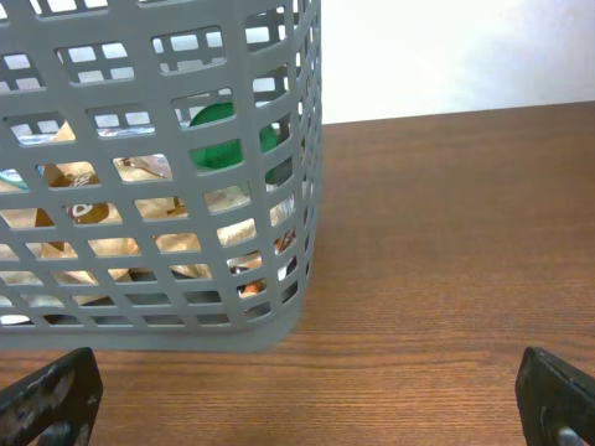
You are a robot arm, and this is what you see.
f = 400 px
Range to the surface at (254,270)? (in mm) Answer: Along the camera's viewing axis, the surface at (254,270) is 225 millimetres out.
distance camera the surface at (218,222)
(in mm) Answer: The depth at the surface at (218,222) is 195 millimetres.
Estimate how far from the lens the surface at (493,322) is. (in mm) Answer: Along the camera's viewing axis, the surface at (493,322) is 283 millimetres out.
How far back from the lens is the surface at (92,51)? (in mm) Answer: The surface at (92,51) has a depth from the camera of 411 millimetres.
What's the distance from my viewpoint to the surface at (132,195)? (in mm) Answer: From the lens, the surface at (132,195) is about 182 millimetres away.
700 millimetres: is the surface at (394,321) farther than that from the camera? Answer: no
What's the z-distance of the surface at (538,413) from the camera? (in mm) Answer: The distance from the camera to the surface at (538,413) comes out to 79 millimetres.
